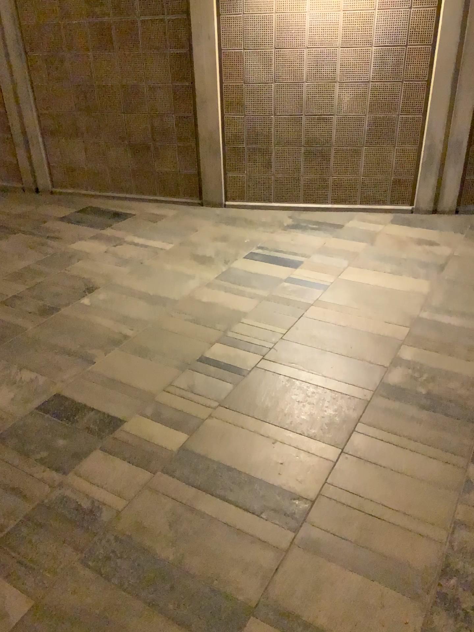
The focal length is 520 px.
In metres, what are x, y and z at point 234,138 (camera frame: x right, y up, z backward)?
(-0.01, 1.51, -4.64)

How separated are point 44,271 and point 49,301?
19.8 inches

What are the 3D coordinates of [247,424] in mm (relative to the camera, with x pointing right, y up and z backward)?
(48, -512, -2326)

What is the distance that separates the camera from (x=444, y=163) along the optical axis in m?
4.37

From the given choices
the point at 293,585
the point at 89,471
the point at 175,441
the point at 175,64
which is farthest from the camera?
the point at 175,64

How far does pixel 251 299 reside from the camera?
11.0 ft

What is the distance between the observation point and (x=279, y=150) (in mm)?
4617

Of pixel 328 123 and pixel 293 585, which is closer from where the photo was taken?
pixel 293 585

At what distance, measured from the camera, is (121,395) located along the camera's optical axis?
2.54 metres

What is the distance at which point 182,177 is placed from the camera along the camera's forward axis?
493cm

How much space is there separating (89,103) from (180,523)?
166 inches

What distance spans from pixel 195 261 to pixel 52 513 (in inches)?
89.7

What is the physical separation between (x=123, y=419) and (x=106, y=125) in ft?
11.3

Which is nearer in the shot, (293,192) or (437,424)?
(437,424)

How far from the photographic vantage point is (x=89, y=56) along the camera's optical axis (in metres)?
4.71

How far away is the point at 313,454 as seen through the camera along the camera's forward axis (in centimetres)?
214

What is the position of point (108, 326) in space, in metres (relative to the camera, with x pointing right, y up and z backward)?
(-0.75, -0.10, -3.11)

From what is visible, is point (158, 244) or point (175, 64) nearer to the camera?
point (158, 244)

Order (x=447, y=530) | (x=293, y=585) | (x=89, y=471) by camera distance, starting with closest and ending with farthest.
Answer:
1. (x=293, y=585)
2. (x=447, y=530)
3. (x=89, y=471)

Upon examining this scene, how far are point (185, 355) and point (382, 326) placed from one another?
3.71 feet

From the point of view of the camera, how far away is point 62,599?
164 centimetres

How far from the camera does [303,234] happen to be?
428 centimetres

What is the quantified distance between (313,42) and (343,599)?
3949mm
